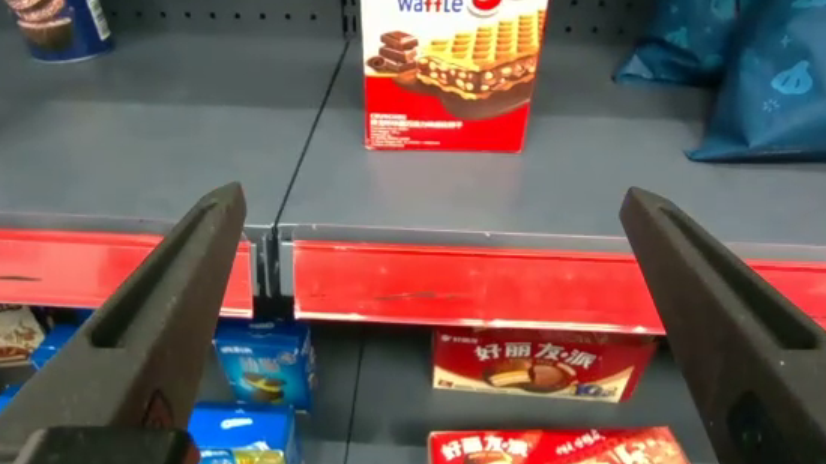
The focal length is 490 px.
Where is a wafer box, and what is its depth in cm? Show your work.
Position in the image: (449, 44)
Endpoints: (362, 49), (541, 49)
Size in the image = 541 - 362 = 179 px
Physical size ≈ 10.8 cm
Depth = focal length · physical size / size in the image = 490 · 10.8 / 179 = 29.6 cm
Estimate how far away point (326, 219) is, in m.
0.267
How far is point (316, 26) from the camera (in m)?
0.492
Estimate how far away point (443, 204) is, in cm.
28.1
